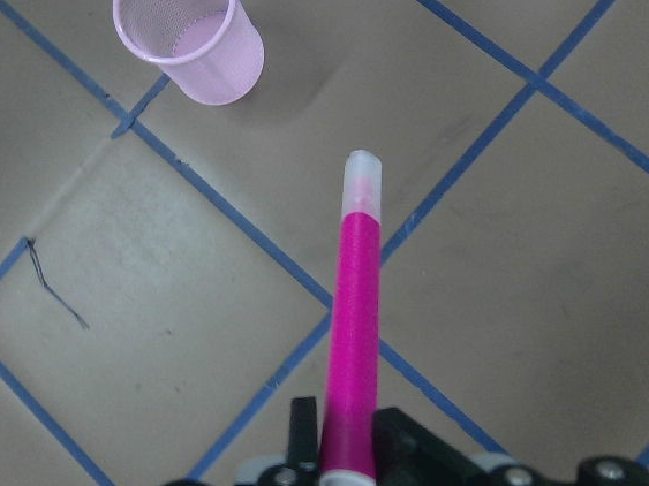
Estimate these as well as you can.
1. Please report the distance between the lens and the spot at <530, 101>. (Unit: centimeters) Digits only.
42.7
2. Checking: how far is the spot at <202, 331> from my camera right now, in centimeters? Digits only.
44.7
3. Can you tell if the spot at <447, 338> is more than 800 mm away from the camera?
No
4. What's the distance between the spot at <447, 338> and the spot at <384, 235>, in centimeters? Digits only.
9.4
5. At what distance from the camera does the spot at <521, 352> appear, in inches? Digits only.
16.3
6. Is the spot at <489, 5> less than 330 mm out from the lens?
No
